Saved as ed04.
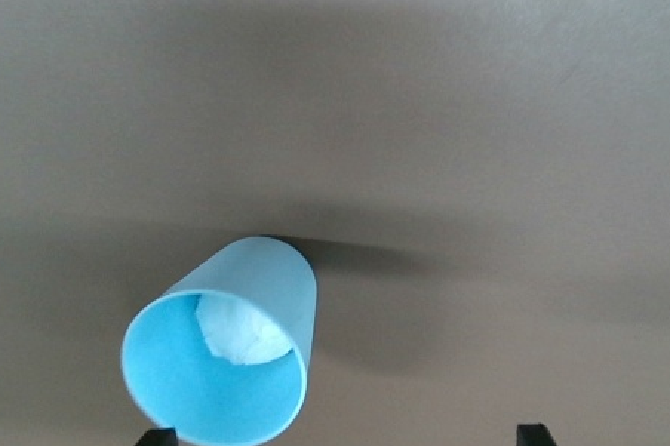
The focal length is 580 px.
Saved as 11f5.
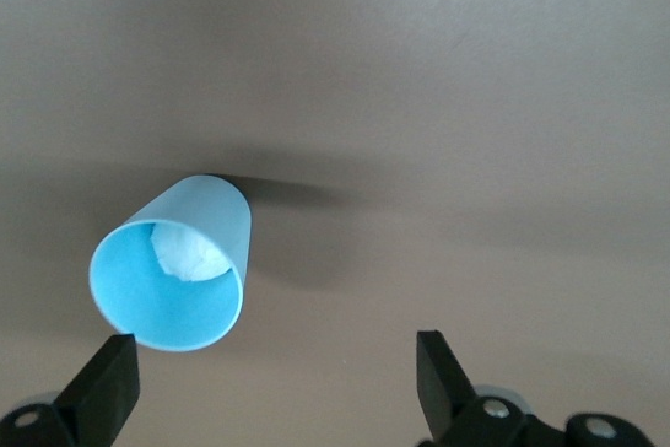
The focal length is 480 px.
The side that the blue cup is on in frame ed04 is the left.
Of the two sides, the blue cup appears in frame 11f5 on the left.
